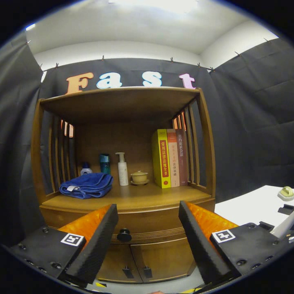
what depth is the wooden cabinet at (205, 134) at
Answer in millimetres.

Maybe 422 mm.

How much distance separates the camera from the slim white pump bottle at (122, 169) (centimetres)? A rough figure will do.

The slim white pump bottle at (122, 169) sits about 69 cm away.

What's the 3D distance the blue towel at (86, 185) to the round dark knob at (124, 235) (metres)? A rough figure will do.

Approximately 0.25 m.

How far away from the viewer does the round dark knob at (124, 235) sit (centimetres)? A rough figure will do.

Around 27 cm.

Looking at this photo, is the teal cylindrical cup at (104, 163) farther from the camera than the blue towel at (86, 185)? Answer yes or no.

yes

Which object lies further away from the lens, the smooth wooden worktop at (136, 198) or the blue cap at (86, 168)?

The blue cap is further away.

